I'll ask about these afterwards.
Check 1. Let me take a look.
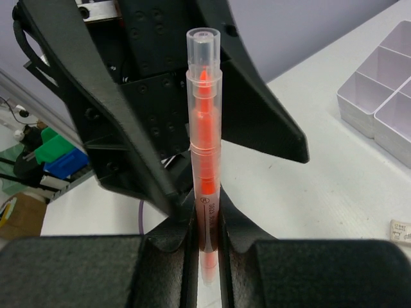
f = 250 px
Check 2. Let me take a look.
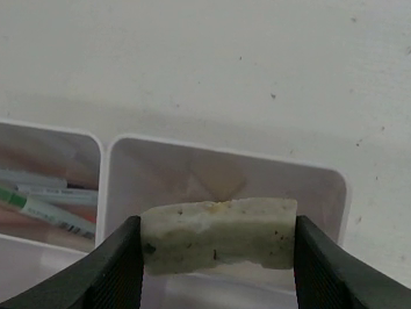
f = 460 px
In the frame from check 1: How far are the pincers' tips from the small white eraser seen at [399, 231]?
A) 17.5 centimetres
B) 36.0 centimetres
B
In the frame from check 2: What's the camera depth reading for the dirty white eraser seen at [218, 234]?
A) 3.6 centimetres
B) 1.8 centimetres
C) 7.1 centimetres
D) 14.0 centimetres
D
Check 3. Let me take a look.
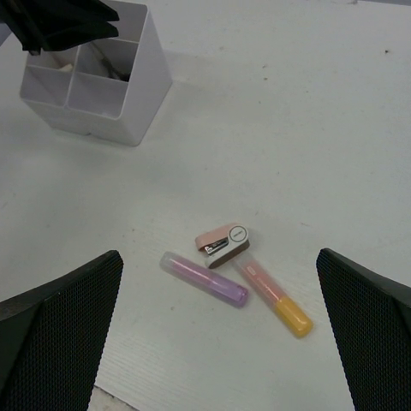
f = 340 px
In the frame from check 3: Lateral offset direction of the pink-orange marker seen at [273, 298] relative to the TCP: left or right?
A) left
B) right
B
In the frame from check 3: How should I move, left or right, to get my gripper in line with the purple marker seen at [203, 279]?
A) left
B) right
A
